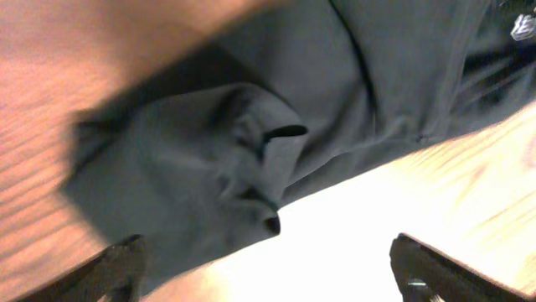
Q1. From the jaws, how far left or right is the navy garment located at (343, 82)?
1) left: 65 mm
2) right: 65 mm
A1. 2) right: 65 mm

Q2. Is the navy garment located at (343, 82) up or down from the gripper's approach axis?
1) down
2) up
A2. 2) up

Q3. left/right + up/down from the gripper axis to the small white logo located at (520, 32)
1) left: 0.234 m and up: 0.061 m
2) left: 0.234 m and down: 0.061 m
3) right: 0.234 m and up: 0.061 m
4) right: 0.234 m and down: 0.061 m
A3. 3) right: 0.234 m and up: 0.061 m

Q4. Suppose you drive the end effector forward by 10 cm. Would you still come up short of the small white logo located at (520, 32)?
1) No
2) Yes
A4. 2) Yes

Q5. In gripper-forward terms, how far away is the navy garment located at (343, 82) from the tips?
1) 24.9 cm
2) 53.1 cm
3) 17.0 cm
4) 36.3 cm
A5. 3) 17.0 cm

